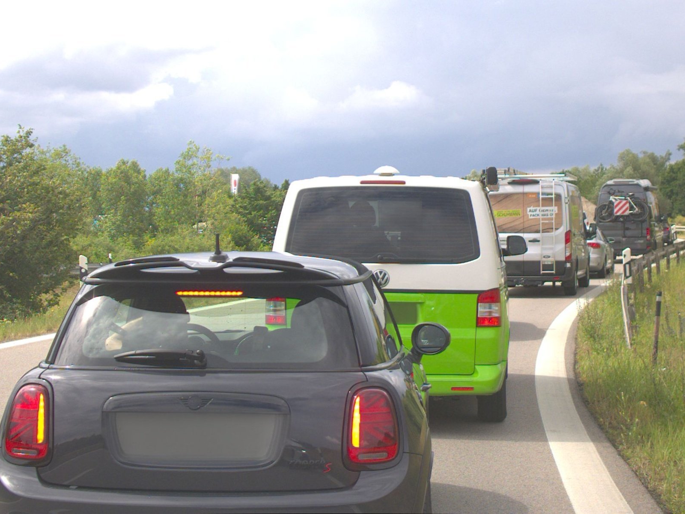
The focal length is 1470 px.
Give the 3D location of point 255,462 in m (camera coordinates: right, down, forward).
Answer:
(-0.31, 0.73, 5.22)

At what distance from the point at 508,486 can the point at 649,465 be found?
4.06ft

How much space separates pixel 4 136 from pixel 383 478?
28562 mm

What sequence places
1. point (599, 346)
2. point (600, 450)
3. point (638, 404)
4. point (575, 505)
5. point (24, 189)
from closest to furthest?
point (575, 505)
point (600, 450)
point (638, 404)
point (599, 346)
point (24, 189)

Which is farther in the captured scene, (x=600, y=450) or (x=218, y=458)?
(x=600, y=450)

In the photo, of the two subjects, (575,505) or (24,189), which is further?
(24,189)

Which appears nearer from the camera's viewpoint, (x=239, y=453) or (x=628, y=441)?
(x=239, y=453)

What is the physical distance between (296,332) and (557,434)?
588 centimetres

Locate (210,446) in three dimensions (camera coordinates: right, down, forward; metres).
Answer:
(-0.47, 0.67, 5.25)

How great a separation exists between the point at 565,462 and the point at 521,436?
3.91 ft

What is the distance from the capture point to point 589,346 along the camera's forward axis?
1858 cm

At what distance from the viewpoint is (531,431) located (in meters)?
11.0

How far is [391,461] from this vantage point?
532 cm

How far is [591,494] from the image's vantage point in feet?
28.1

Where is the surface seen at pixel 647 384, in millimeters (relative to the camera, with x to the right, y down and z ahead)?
(2782, 1151, 13431)

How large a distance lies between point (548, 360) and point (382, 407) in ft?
39.3

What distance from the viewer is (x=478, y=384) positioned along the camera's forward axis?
10.7m

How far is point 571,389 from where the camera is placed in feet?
46.5

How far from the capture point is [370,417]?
5.36 m

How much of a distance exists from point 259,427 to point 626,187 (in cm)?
4603

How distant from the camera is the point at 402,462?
17.4 ft

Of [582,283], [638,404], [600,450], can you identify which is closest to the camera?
[600,450]

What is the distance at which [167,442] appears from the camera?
5302mm
